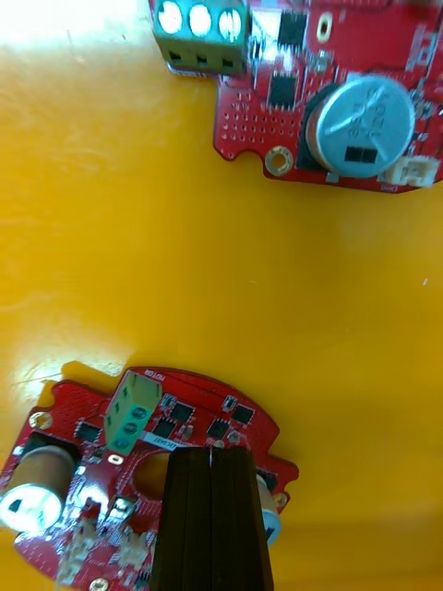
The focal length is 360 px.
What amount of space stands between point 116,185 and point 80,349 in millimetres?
49

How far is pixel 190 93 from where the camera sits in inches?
3.13

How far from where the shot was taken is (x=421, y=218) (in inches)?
3.71

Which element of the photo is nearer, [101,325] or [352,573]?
[101,325]

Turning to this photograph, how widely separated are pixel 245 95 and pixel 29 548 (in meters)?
0.147

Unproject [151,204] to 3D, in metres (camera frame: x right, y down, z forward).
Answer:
(-0.015, -0.020, 0.089)

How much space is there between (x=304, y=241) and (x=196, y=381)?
5.1 cm

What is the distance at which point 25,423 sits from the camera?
0.106 meters

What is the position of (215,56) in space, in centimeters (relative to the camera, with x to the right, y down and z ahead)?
(0.1, -4.2, 6.6)

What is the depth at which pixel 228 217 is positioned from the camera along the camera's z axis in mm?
91

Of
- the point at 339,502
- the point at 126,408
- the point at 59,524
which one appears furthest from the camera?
the point at 339,502

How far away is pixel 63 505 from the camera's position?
96mm

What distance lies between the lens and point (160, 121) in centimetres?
8.2

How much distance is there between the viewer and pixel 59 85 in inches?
3.05

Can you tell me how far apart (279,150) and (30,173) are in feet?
0.189

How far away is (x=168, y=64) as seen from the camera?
0.236ft

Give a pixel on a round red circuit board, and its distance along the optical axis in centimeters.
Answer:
(185,415), 11.1 centimeters

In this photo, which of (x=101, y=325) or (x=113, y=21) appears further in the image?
(x=101, y=325)
